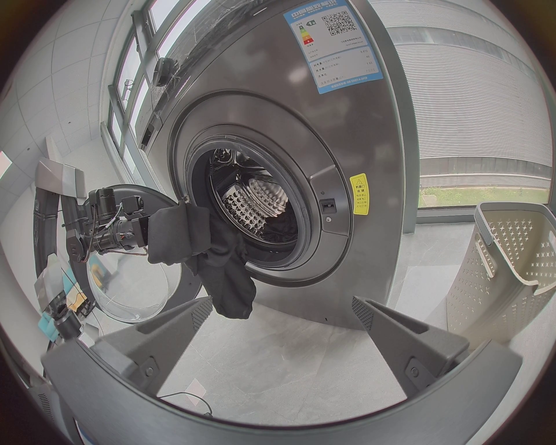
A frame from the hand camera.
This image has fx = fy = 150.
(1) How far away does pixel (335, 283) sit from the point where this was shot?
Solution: around 11.4 inches
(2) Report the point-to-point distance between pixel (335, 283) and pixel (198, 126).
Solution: around 15.6 inches
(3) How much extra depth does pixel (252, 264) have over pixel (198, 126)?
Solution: around 7.8 inches
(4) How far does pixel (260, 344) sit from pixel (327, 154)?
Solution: around 24.6 inches
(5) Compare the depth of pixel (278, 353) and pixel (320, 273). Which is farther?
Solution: pixel (278, 353)
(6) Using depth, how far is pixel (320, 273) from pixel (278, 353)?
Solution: around 14.8 inches
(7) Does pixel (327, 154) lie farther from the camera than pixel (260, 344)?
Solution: no
